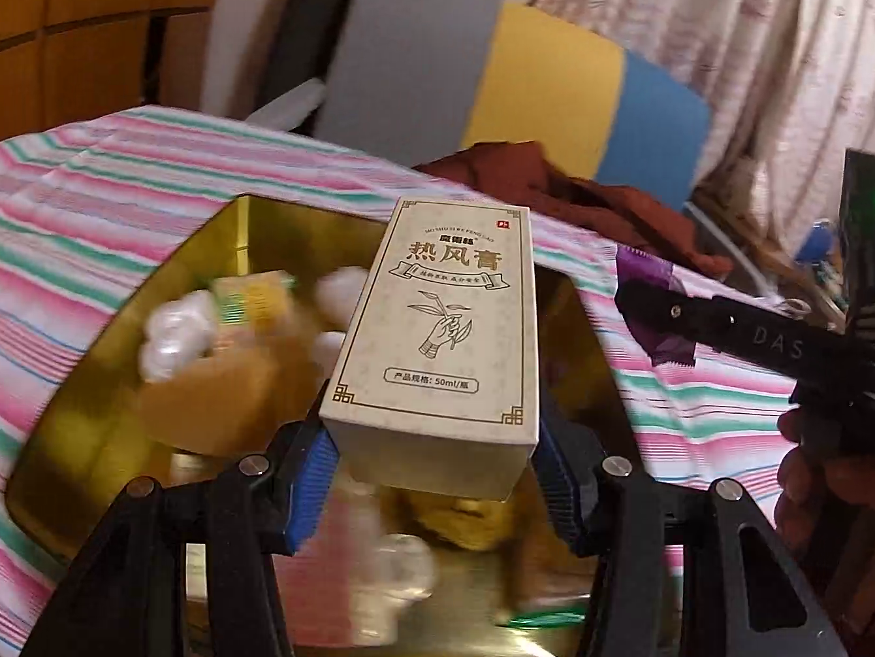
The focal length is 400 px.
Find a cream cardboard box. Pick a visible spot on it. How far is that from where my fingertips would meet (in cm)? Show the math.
Where the fingertips would meet: pixel (432, 385), depth ~ 13.1 cm
Cream cardboard box: pixel (429, 403), depth ~ 9.1 cm
Ahead = object depth - fingertip depth = 9.1 - 13.1 = -4.0 cm
Right of the fingertips ~ -0.1 cm
Down from the fingertips ~ -0.6 cm
Straight-line distance = sqrt(ahead**2 + right**2 + down**2) = sqrt((-4.0)**2 + (-0.1)**2 + (-0.6)**2) = 4.0 cm
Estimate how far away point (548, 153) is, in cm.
99.3
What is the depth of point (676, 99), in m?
0.97
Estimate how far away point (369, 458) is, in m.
0.10
